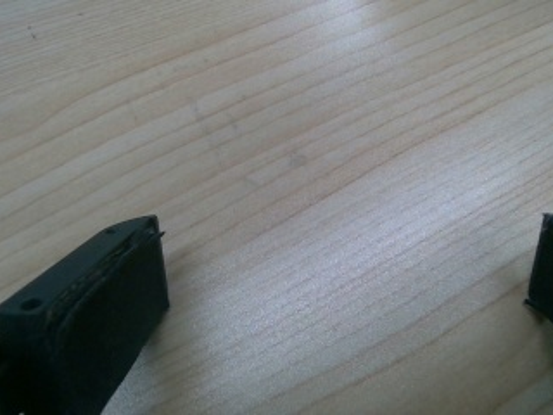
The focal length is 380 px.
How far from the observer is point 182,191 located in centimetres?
11.4

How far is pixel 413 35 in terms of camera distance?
13.5cm

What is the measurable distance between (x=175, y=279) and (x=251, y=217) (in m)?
0.03

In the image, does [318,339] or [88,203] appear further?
[88,203]

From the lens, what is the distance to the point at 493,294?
0.09 meters

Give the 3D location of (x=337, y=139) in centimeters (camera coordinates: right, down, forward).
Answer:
(2.0, -2.2, 11.8)

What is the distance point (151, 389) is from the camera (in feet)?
0.30

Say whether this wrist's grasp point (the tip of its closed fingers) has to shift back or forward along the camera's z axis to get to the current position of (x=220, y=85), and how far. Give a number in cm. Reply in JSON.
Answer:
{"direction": "forward", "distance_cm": 1.9}

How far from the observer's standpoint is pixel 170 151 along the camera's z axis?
0.397ft

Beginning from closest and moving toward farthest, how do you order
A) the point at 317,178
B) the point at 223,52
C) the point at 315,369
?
the point at 315,369 < the point at 317,178 < the point at 223,52

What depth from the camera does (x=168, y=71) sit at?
136 mm

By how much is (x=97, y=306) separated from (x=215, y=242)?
0.141 ft

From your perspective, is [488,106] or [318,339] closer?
[318,339]

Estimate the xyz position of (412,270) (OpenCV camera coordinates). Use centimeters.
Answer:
(3.6, 1.7, 9.7)

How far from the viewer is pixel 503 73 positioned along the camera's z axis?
0.12 meters

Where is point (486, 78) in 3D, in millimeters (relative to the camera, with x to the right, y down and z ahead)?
(73, -45, 124)

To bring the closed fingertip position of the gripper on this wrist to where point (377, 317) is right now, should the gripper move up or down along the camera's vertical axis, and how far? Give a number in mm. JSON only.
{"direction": "down", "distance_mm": 20}

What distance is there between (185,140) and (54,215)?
43 mm

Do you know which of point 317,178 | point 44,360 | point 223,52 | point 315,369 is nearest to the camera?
point 44,360

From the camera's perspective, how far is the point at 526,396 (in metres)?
0.08

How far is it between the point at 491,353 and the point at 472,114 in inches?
2.90

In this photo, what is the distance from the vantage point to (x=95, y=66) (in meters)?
0.14

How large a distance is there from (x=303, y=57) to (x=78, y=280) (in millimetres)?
105

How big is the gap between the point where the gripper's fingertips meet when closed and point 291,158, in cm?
2.7

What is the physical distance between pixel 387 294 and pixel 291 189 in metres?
0.04

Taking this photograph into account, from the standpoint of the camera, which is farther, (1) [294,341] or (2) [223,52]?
(2) [223,52]

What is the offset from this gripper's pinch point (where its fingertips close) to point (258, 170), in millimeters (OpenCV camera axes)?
(-24, -19, 3)
